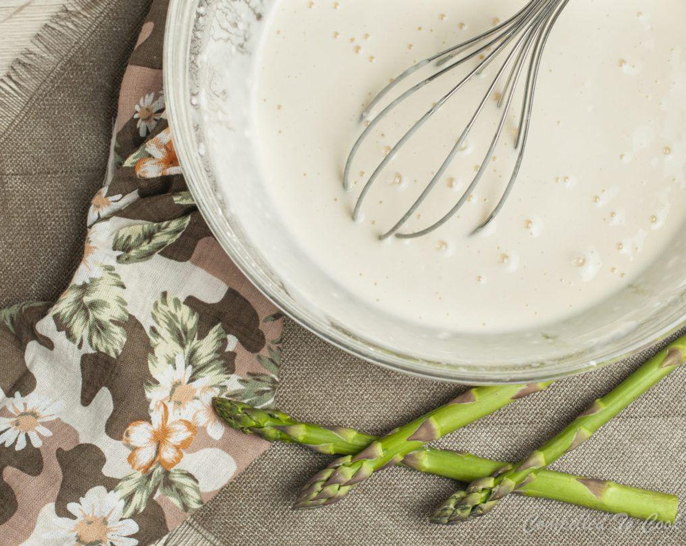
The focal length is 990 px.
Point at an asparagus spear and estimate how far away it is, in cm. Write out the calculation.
Position in the image: (450, 463)
Endpoints: (218, 411), (674, 511)
Size in the image = sqrt((674 - 218)^2 + (511 - 411)^2) = 467 px
True size ≈ 17.8 cm
Distance = focal length * true size / size in the image = 990 * 17.8 / 467 = 37.7 cm
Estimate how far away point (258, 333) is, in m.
0.372
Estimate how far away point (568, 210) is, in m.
0.352
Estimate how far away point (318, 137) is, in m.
0.356
